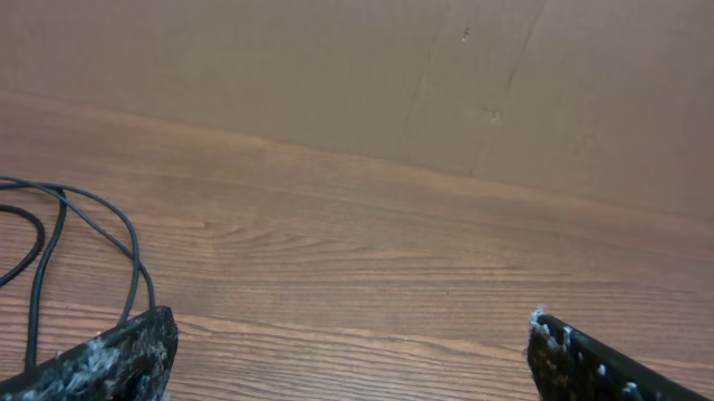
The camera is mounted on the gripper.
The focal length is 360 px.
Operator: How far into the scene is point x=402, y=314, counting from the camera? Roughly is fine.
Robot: Maybe 33 centimeters.
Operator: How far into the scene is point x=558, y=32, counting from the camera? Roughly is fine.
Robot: Maybe 55 centimeters.
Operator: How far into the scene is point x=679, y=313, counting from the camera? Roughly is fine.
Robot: Maybe 44 centimeters.
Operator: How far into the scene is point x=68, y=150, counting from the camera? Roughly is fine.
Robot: Maybe 43 centimeters.
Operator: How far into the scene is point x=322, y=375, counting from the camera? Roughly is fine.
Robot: Maybe 26 centimeters.
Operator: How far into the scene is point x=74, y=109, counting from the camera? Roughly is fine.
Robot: Maybe 53 centimeters.
